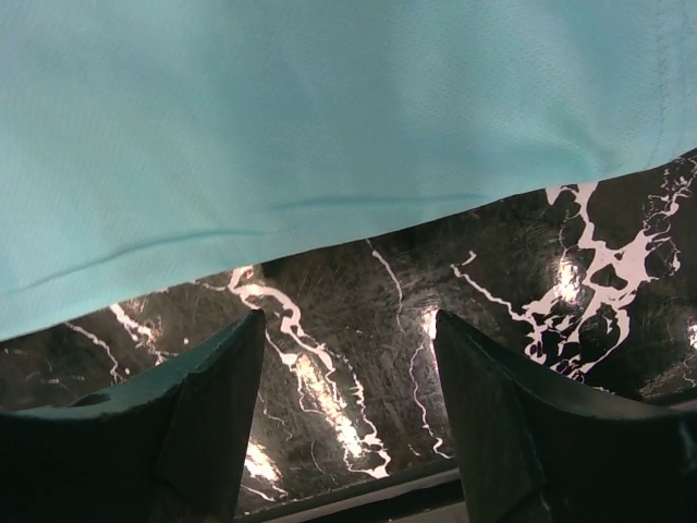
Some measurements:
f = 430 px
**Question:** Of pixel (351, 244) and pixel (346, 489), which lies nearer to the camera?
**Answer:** Pixel (351, 244)

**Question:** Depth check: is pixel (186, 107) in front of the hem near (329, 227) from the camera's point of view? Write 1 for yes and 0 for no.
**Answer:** 1

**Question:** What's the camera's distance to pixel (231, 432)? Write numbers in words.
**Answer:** Four inches

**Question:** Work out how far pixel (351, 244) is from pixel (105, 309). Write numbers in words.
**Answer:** Four inches

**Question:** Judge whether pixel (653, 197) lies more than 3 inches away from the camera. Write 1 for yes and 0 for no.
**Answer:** 1

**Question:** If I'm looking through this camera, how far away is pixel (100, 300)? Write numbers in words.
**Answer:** Six inches

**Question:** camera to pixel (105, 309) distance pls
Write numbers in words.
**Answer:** Six inches

